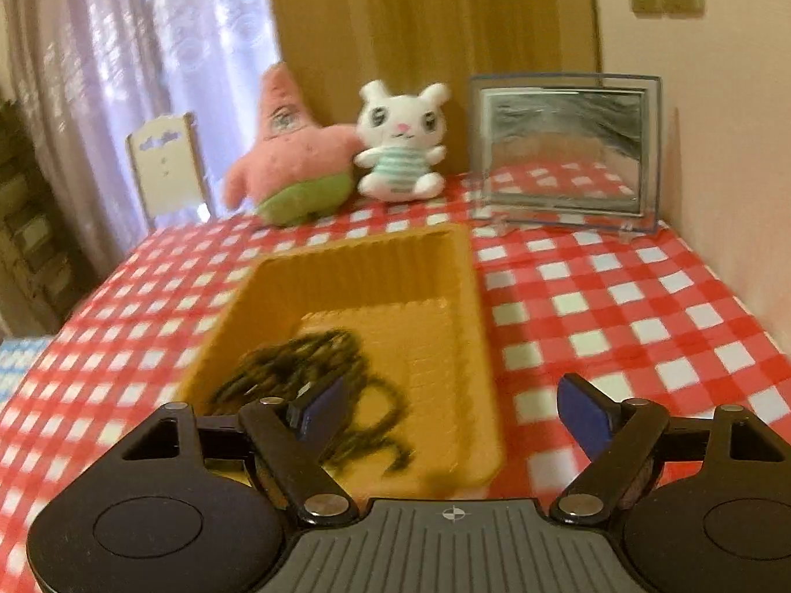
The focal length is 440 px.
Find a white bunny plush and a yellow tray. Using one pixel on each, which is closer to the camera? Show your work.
White bunny plush: at (401, 130), depth ≈ 56.2 cm
Yellow tray: at (403, 290), depth ≈ 40.0 cm
Compare the depths: 40.0 < 56.2
Answer: yellow tray
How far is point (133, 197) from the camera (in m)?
1.462
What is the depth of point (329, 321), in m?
0.397
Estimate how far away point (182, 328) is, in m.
0.418
